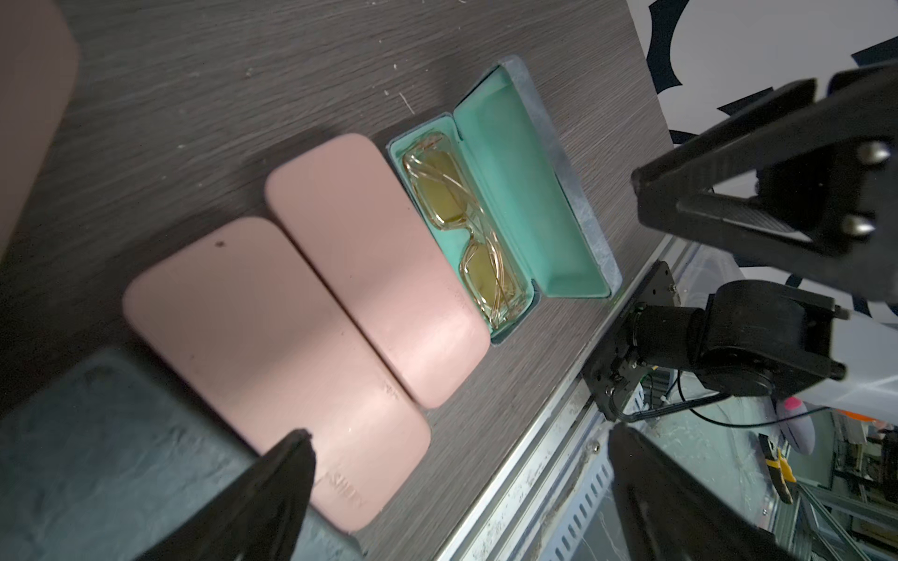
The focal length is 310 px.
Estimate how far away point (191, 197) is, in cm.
16.4
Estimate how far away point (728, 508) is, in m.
0.06
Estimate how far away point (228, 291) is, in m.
0.14
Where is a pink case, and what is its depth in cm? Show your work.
Position in the image: (232, 308)
Endpoints: (179, 252), (405, 478)
Span in the image = sqrt((405 - 179)^2 + (478 - 252)^2) = 320 px
Actual span: about 15.9 cm
Depth = focal length * actual span / span in the image = 310 * 15.9 / 320 = 15.4 cm
